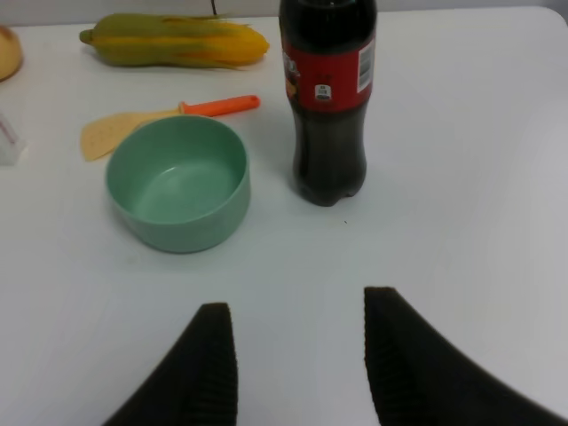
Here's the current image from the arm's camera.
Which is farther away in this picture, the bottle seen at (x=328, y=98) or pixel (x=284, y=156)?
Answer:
Pixel (x=284, y=156) is farther.
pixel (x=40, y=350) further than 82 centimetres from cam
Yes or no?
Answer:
no
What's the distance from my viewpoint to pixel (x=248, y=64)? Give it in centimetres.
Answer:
Approximately 58.0 centimetres.
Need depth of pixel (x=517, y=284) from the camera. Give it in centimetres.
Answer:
I'd say 40.7 centimetres.
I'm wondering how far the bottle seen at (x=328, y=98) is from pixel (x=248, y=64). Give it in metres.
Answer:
~0.253 metres
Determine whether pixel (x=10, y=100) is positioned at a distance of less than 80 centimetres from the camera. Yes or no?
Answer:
yes
